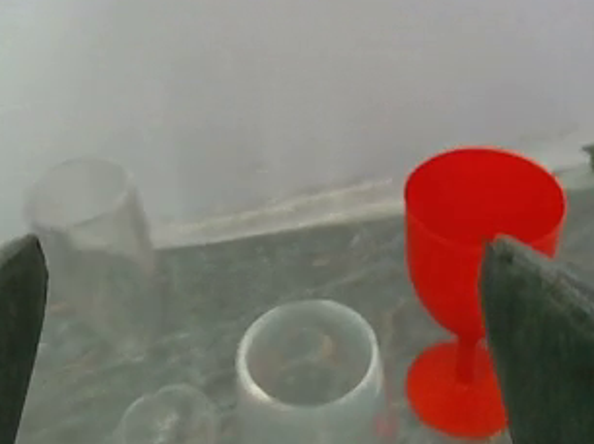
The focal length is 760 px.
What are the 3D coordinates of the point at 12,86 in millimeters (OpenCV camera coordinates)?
(-205, -98, 532)

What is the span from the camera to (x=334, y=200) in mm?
646

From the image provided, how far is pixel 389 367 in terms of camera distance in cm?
52.8

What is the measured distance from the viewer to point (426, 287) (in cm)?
41.6

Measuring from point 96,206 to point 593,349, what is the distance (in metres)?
0.311

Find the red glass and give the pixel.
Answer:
[449,260]

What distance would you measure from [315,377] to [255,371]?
36 millimetres

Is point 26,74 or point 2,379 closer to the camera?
point 2,379

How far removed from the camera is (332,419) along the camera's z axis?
0.306 metres

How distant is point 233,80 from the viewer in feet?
1.832

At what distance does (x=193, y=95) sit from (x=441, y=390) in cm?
27.3

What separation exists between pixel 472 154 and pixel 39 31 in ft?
0.988

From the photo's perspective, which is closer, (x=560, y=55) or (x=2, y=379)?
(x=2, y=379)

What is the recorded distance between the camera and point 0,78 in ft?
1.724

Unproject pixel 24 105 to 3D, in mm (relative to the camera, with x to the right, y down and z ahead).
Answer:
(-200, -85, 542)

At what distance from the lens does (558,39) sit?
0.592m

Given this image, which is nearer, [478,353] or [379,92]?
[478,353]

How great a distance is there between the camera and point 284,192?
0.638m
